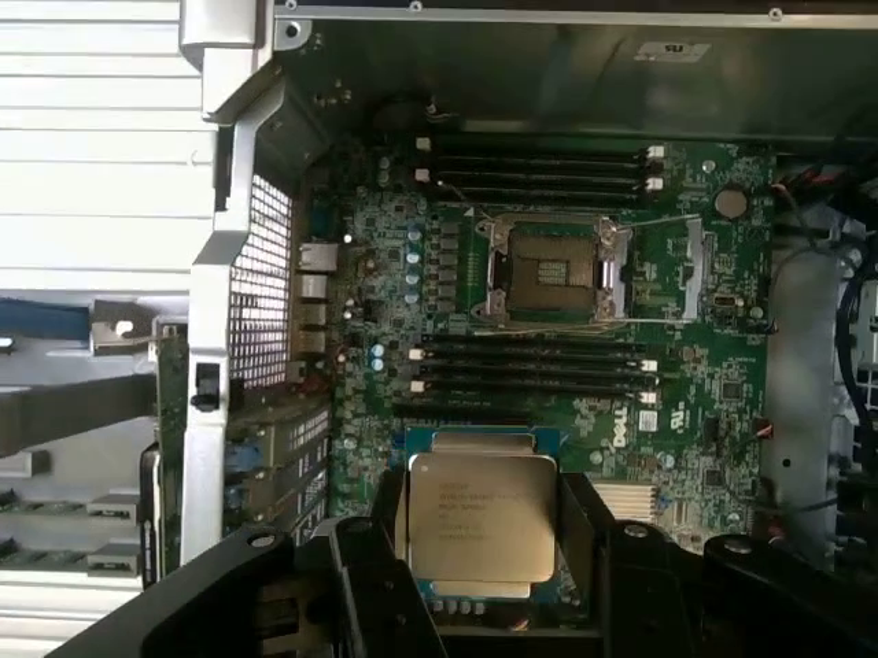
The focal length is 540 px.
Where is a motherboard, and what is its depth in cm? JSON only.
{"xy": [571, 284], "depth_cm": 36.2}
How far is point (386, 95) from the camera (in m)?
0.315
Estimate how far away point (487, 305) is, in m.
0.362
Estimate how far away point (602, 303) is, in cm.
36.0
